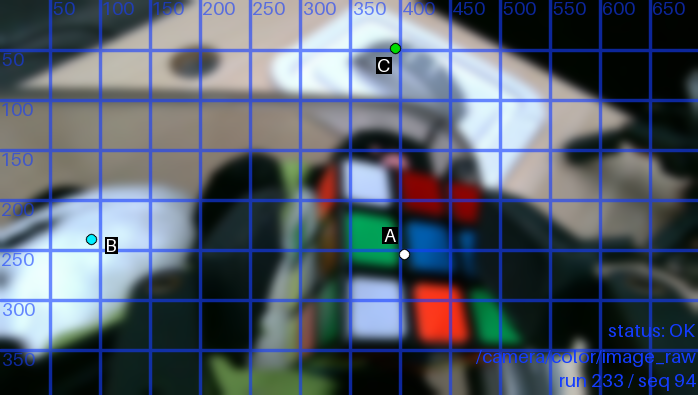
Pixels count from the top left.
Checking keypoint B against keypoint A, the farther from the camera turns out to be keypoint B.
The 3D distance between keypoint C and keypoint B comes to 0.280 meters.
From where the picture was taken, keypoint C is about 0.323 meters away.
